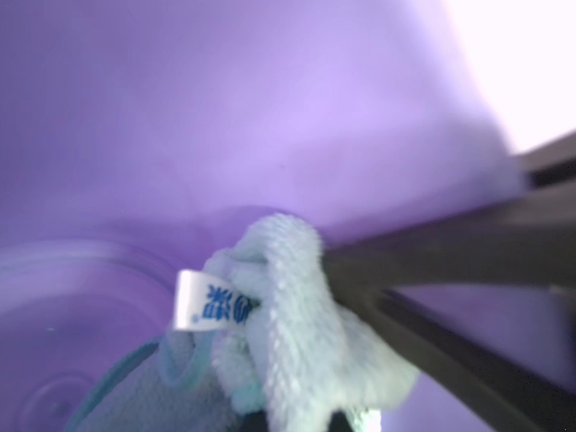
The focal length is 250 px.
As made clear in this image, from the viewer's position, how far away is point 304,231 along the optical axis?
6.7 cm

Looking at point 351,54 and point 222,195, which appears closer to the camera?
point 351,54

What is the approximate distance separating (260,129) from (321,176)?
1.8 cm

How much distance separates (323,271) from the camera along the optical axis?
6.9 cm

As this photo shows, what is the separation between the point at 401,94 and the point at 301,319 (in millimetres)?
55

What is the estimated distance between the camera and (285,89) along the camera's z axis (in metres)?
0.055

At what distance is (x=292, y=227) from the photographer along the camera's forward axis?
0.067 meters

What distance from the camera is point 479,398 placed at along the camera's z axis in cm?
6.3

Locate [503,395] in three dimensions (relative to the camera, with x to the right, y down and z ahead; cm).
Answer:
(5.4, 4.2, 5.9)

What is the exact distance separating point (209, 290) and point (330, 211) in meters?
0.039

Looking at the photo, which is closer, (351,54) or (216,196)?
(351,54)

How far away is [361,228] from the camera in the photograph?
0.066 metres

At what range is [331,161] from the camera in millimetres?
60

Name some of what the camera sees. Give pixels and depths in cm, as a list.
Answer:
- cloth (295, 319): 6.4 cm
- purple inner wall (218, 108): 6.0 cm
- white tag (206, 304): 7.0 cm

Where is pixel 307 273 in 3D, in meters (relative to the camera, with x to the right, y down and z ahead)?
(0.005, 0.015, 0.068)

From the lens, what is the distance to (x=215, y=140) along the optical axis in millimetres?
63

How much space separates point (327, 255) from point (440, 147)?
3.6 cm
